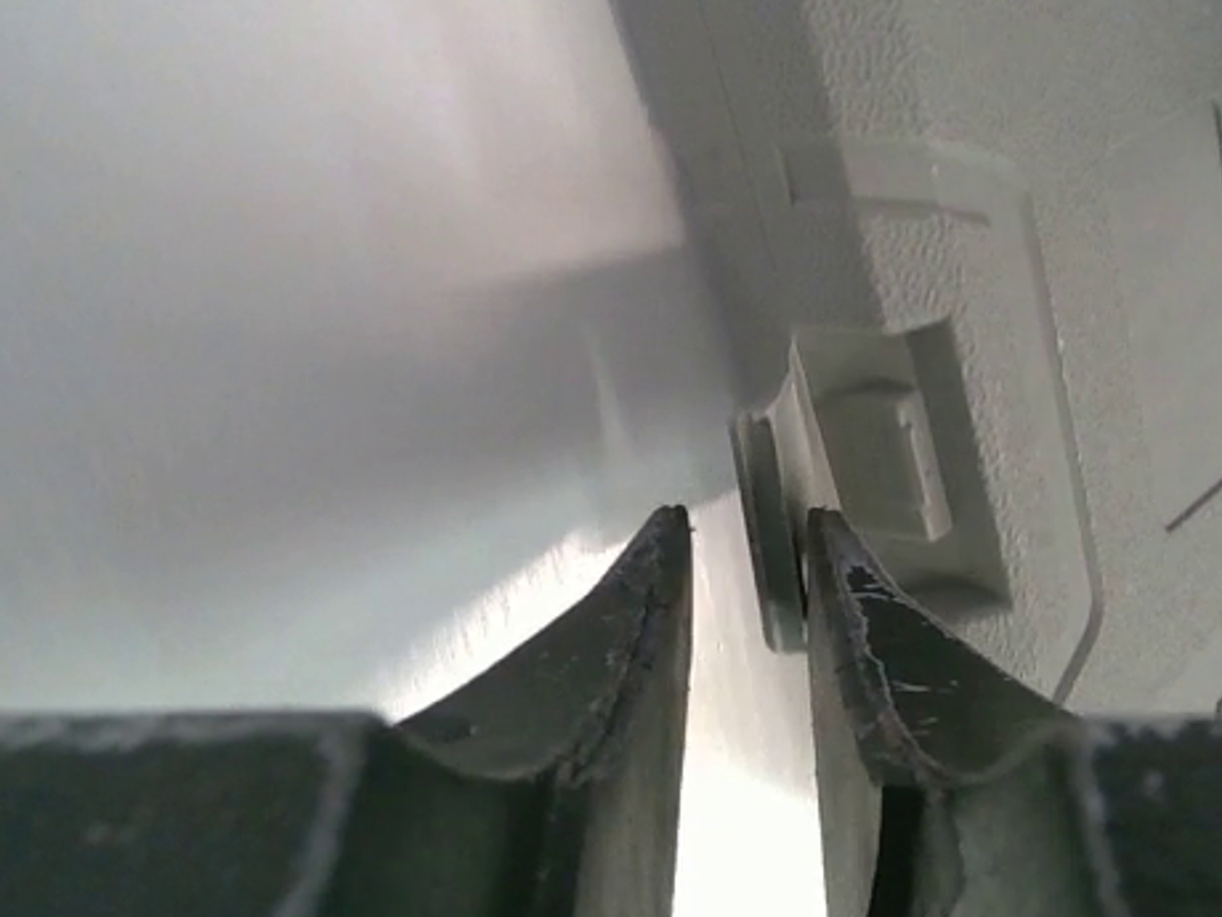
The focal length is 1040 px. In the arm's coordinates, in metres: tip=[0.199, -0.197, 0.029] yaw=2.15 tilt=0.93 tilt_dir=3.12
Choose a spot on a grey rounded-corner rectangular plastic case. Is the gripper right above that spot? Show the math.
Grey rounded-corner rectangular plastic case: at (976, 30)
Spot straight below the gripper: (747, 535)
Error right in the image ≈ 0.017 m
Error up in the image ≈ 0.068 m
Image right, in the arm's axes = (cos(yaw), sin(yaw)) = (cos(2.15), sin(2.15)) = (-0.547, 0.837)
Image up, in the arm's axes = (-sin(yaw), cos(yaw)) = (-0.837, -0.547)
Move = error right × image right + error up × image up = 0.017 × (-0.547, 0.837) + 0.068 × (-0.837, -0.547) = (-0.066, -0.023) m
Goal = tip + move = (0.199, -0.197) + (-0.066, -0.023) = (0.133, -0.220) m
Distance to move = √((-0.066)² + (-0.023)²) = 0.070 m
Lined up (within 0.02 m)? 0.070 ≥ 0.02, so no
